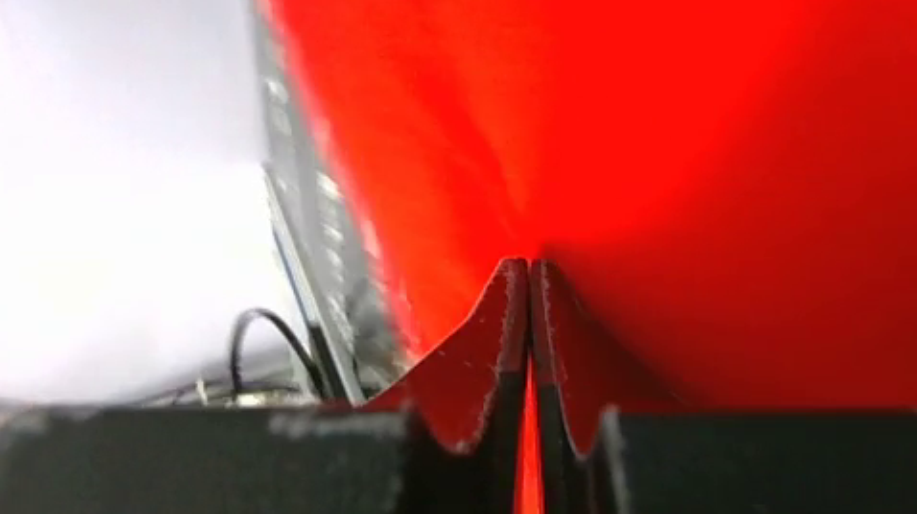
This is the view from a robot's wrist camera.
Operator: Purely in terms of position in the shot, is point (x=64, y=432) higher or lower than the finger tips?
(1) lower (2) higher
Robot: 1
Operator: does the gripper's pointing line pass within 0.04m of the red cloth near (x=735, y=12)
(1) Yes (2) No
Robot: 2
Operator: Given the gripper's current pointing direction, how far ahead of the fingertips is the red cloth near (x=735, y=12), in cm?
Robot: 0.7cm
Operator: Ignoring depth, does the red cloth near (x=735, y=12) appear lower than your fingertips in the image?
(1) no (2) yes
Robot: 1
